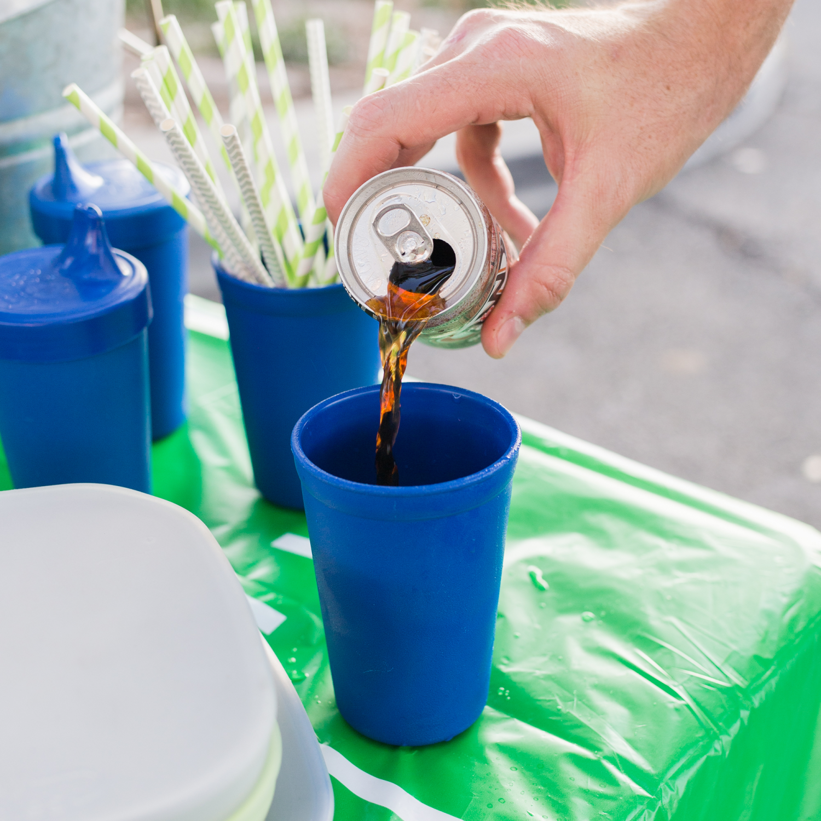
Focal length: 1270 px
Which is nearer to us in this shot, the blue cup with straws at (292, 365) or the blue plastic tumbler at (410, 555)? the blue plastic tumbler
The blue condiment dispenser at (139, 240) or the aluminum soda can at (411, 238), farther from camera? Probably the blue condiment dispenser.
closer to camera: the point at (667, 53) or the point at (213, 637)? The point at (213, 637) is the nearer one.
